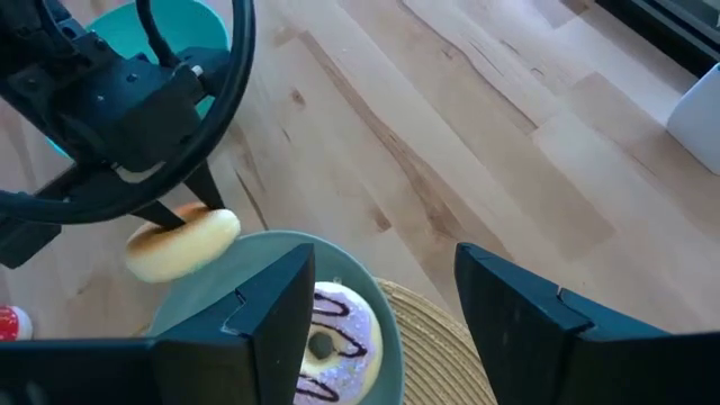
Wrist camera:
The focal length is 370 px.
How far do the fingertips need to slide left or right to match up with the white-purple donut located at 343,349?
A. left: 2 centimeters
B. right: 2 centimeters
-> A
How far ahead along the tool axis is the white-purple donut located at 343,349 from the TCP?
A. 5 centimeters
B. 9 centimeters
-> B
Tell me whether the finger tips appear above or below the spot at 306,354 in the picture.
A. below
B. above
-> B
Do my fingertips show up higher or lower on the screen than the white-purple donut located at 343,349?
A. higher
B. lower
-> A
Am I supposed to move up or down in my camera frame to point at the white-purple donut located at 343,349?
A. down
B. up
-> A
